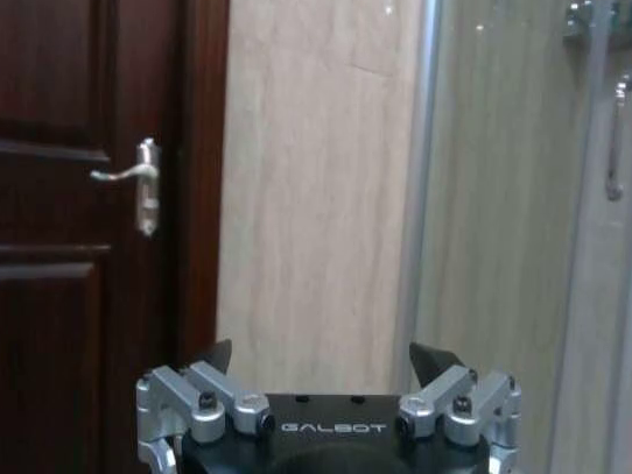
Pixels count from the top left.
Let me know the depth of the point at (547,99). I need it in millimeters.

756 millimeters

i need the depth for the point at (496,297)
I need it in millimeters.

826 millimeters

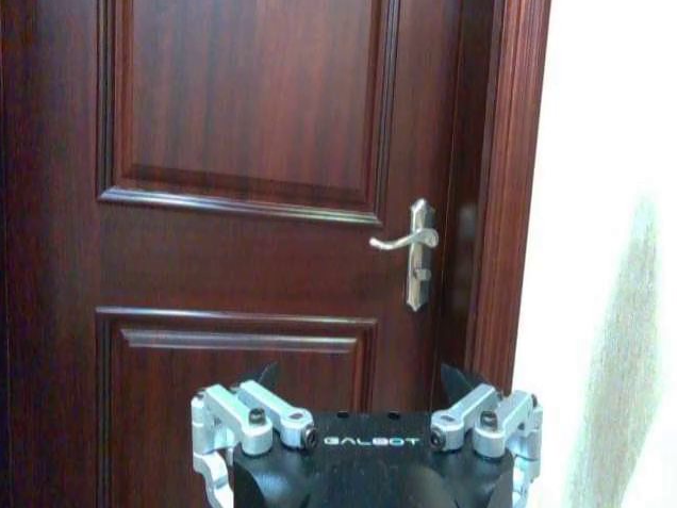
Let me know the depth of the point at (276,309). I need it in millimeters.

572 millimeters

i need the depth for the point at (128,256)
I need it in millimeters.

528 millimeters

